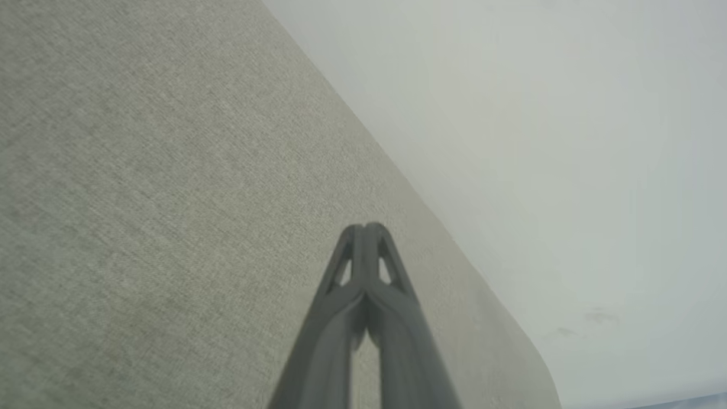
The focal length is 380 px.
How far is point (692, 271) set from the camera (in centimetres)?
72.8

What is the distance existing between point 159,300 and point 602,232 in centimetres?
77.0

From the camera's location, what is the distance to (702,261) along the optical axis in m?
0.71

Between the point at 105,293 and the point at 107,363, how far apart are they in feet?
0.09

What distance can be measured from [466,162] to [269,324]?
0.52 metres

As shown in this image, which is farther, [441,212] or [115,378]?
[441,212]

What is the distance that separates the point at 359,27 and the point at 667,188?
0.59 meters

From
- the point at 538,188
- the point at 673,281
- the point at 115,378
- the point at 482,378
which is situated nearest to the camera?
the point at 115,378

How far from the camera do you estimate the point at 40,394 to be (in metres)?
0.13

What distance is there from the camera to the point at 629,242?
2.327 feet

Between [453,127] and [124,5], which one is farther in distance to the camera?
[453,127]

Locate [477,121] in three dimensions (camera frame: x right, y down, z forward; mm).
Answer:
(185, -136, 604)

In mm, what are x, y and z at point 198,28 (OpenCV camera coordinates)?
(-115, -123, 268)

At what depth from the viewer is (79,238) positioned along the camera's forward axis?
0.15 meters

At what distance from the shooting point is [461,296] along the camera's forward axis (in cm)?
44.2

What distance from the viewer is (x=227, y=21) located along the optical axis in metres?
0.31

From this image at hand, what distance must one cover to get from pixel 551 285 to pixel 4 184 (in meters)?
0.89

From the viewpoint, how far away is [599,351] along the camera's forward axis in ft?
3.05

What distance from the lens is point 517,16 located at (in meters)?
0.50

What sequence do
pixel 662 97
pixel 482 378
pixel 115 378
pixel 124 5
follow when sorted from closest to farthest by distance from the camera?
pixel 115 378
pixel 124 5
pixel 482 378
pixel 662 97

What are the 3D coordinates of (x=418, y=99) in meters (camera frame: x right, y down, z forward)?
(0.087, -0.168, 0.598)

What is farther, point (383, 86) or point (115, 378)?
point (383, 86)

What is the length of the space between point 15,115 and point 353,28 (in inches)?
18.49
